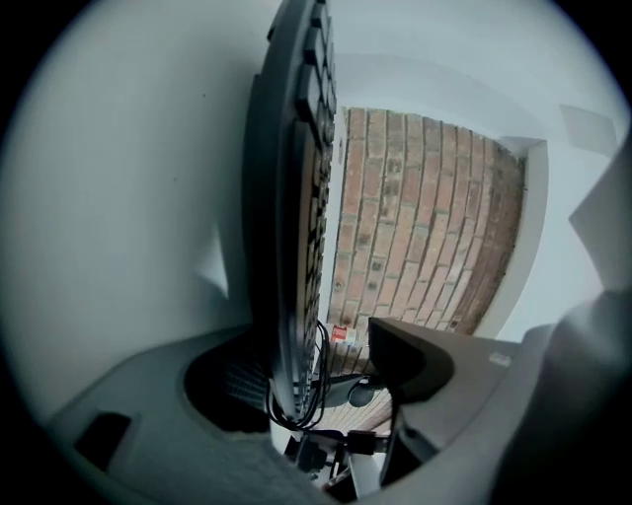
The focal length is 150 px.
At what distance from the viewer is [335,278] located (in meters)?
0.55

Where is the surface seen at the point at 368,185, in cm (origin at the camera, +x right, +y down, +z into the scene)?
(15.8, -20.6, 43.0)

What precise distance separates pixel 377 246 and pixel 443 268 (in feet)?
0.88

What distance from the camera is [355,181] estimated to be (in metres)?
0.44

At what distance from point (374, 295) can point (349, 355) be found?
38.8 cm

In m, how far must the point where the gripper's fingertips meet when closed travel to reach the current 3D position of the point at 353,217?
0.41

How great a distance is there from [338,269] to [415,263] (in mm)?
276

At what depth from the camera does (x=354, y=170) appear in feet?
1.40

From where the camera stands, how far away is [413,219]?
42.6cm

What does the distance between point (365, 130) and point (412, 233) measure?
0.36 metres

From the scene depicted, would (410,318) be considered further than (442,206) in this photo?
Yes

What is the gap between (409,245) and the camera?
1.484 feet

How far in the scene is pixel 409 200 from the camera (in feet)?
1.35

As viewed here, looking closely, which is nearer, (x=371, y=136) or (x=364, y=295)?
(x=371, y=136)

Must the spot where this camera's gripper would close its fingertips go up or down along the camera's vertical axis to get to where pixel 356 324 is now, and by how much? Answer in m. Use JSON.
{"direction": "down", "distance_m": 0.264}

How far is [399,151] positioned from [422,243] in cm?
30.5

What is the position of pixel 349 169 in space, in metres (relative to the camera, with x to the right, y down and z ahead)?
(0.097, -0.261, 0.429)

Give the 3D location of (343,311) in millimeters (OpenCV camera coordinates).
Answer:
(103, 248, 588)

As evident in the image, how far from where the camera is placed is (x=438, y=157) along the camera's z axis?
1.136 ft

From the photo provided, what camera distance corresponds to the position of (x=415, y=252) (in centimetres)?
45.4

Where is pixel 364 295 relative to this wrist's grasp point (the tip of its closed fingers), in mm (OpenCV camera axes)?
(170, 115, 433)

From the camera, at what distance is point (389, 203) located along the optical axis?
43.1 cm

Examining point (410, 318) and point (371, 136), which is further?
point (410, 318)

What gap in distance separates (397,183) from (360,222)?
0.554 feet
